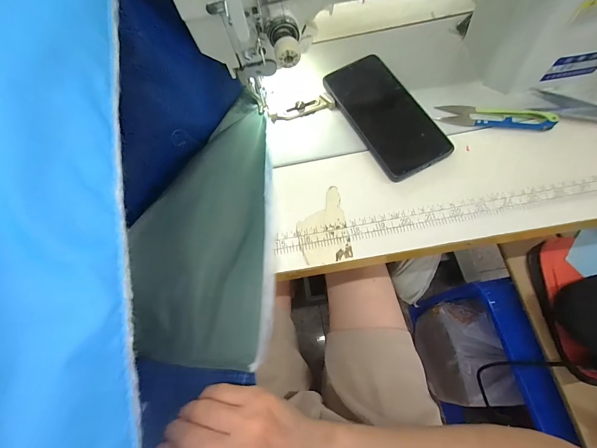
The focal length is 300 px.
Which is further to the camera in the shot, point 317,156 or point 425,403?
point 425,403

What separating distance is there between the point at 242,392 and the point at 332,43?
0.417 metres

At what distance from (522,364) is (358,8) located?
23.37 inches

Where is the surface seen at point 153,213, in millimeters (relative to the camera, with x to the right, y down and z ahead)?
(-147, -11, 300)

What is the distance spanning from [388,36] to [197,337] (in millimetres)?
422

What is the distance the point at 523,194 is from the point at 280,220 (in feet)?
0.812

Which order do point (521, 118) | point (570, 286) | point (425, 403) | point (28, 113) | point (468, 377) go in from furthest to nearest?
point (468, 377) > point (570, 286) > point (425, 403) > point (521, 118) > point (28, 113)

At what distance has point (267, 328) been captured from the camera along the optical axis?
0.881 ft

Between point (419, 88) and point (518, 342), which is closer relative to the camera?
point (419, 88)

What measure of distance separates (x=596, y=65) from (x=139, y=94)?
0.455 m

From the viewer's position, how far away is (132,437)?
163mm

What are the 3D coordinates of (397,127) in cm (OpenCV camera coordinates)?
(11.0, -10.7, 32.8)

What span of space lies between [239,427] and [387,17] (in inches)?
19.29

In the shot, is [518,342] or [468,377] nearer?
[518,342]

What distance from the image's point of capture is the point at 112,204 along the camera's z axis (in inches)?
6.92

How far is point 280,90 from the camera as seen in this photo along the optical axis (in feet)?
1.248

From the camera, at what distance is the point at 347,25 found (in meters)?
0.398

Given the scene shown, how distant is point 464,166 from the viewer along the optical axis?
317 millimetres

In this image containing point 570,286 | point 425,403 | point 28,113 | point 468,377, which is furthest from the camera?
point 468,377

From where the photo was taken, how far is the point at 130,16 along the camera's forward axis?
0.725ft

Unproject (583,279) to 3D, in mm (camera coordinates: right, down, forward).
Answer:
(443, 86, 459)

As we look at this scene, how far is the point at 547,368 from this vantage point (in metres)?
0.444

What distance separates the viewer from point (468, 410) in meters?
0.758
